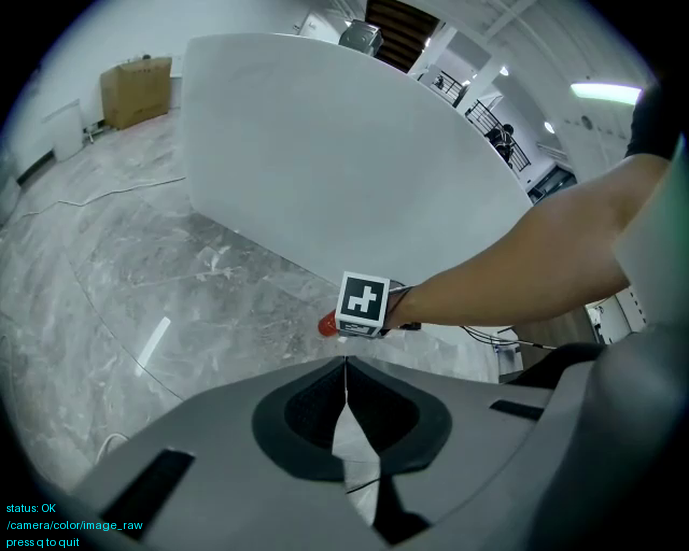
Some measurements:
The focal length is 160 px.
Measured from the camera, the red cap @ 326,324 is 445 mm away.
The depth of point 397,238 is 379 mm.
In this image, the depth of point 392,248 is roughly 405 mm.
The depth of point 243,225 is 482 mm.
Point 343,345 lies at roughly 497 mm from the camera.
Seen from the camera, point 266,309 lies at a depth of 447 mm.
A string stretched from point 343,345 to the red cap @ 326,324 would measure 112 mm.
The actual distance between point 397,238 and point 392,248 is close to 33 mm.
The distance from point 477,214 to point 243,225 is 648 mm.
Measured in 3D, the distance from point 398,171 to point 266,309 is 475 mm.
